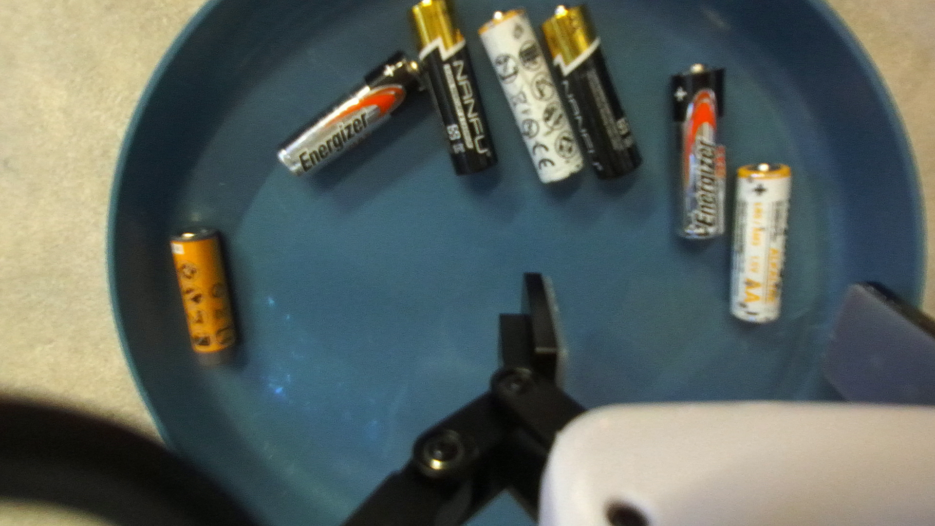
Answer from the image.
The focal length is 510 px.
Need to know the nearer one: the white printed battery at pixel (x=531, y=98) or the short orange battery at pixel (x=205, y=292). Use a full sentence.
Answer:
The white printed battery at pixel (x=531, y=98) and the short orange battery at pixel (x=205, y=292) differ in depth, and the closer of them is the white printed battery.
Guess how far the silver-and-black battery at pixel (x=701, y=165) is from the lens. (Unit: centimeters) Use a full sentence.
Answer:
The range from the camera to the silver-and-black battery at pixel (x=701, y=165) is 15.0 cm.
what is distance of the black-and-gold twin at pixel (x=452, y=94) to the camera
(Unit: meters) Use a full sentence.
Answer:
From the lens, the black-and-gold twin at pixel (x=452, y=94) is about 0.147 m away.
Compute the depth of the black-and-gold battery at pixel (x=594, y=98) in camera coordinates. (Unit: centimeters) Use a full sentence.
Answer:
Measured from the camera, the black-and-gold battery at pixel (x=594, y=98) is 14.6 cm away.
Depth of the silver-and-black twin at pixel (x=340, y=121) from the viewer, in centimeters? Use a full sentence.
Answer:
Seen from the camera, the silver-and-black twin at pixel (x=340, y=121) lies at a depth of 15.2 cm.
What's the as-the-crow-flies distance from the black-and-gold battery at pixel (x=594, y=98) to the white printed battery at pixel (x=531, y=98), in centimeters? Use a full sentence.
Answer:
In the real scene, the black-and-gold battery at pixel (x=594, y=98) and the white printed battery at pixel (x=531, y=98) are separated by 1.8 cm, point to point.
